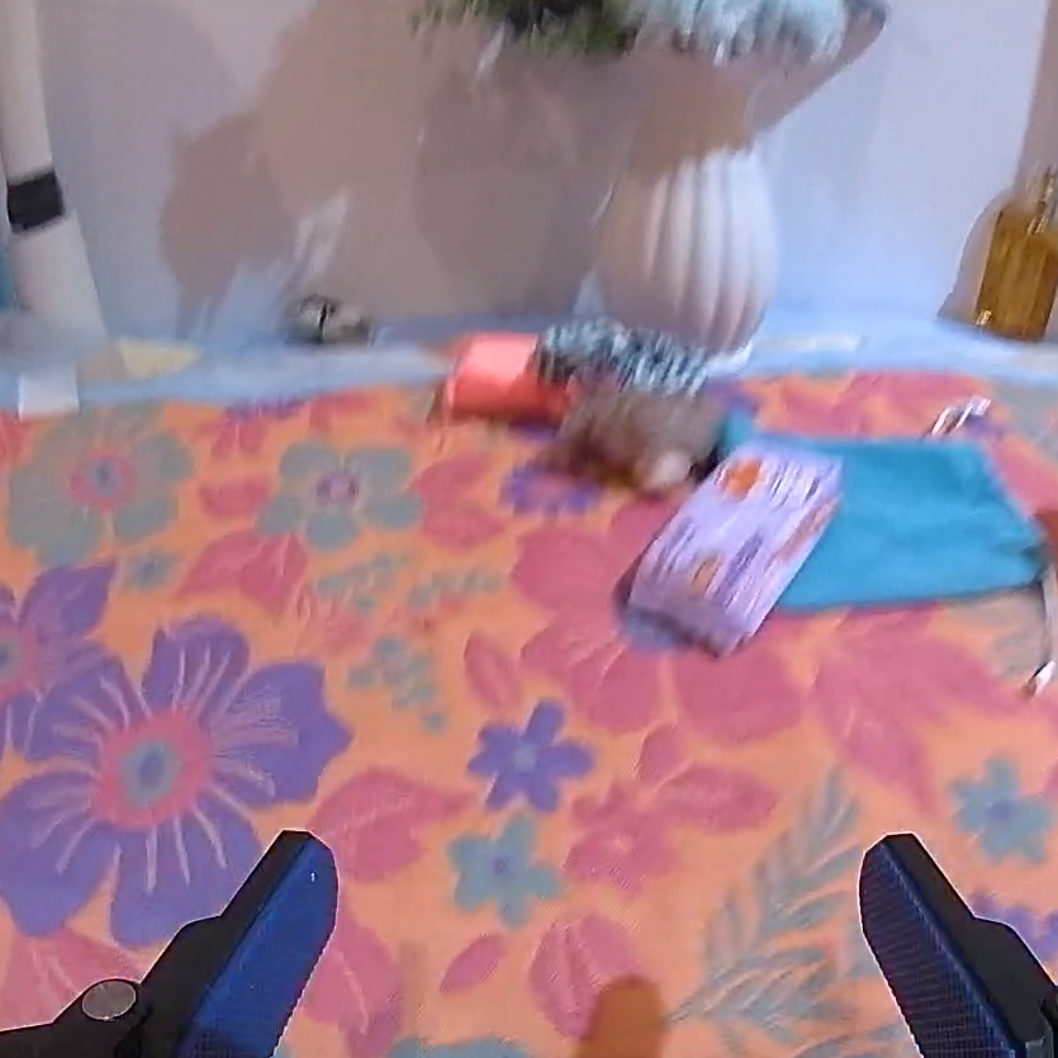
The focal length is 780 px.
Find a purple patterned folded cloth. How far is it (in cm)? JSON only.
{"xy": [734, 548], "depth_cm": 23.5}
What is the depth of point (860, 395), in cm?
36.3
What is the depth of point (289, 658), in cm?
22.7
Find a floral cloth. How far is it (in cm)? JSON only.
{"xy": [471, 750], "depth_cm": 20.7}
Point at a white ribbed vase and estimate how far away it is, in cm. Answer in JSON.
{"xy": [687, 250], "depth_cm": 32.7}
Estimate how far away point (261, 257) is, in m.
0.401
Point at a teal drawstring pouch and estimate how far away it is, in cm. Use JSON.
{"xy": [917, 529], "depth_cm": 27.9}
